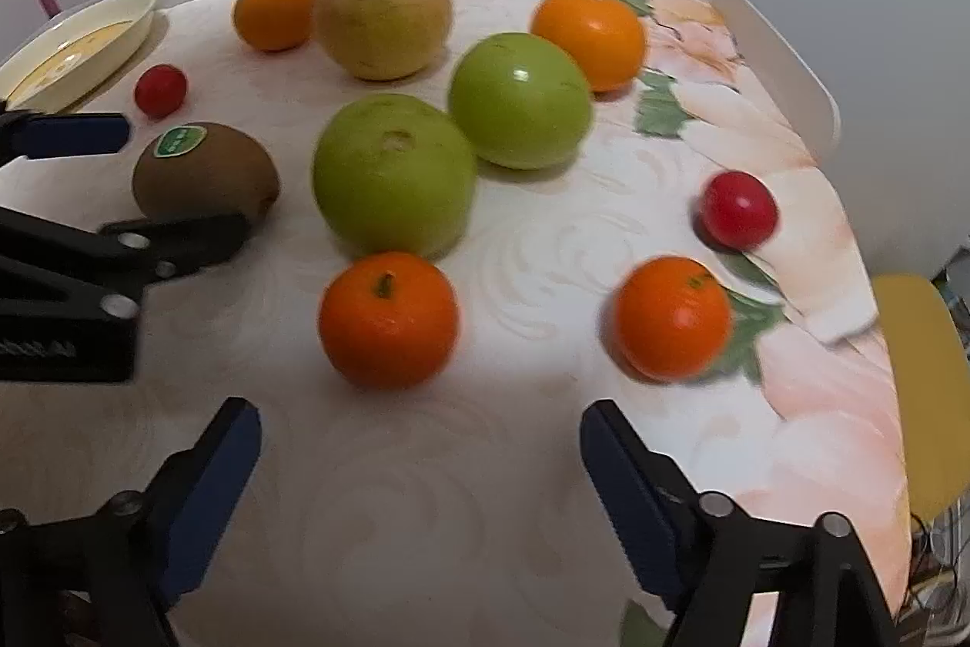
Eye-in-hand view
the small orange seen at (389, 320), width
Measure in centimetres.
It measures about 3.7 cm.

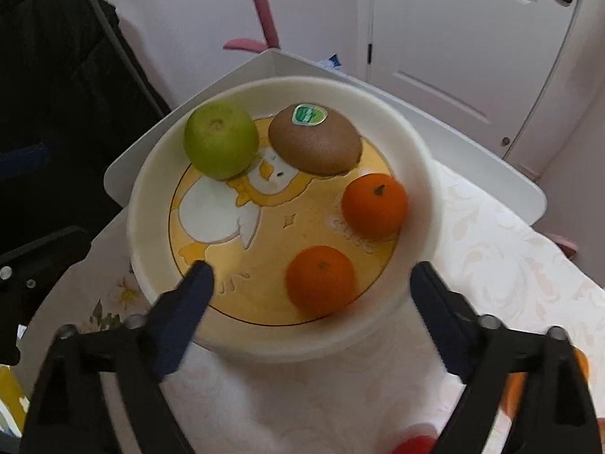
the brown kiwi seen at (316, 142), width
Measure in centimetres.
It measures about 4.5 cm.

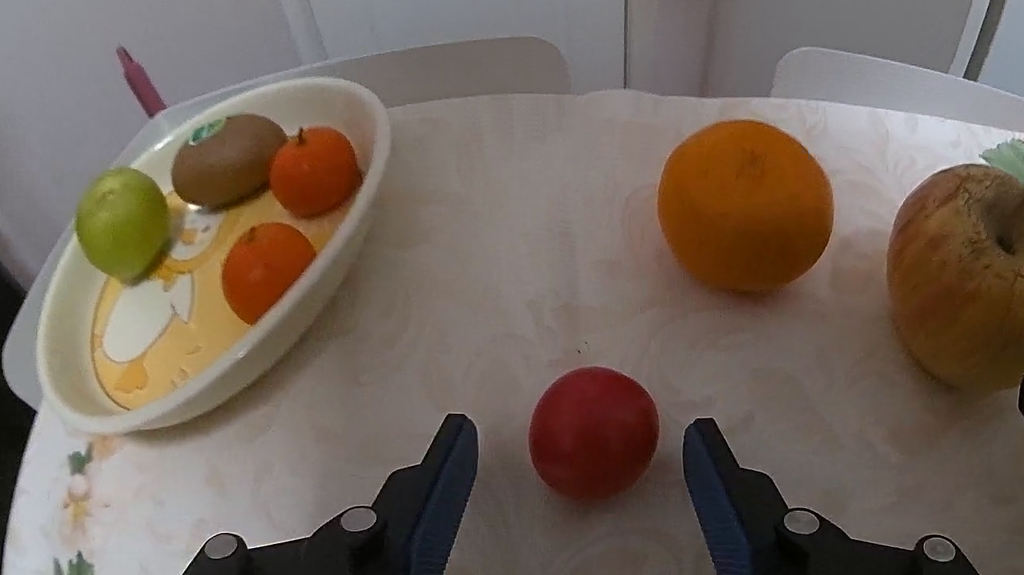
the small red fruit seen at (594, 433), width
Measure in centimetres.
It measures about 3.0 cm.

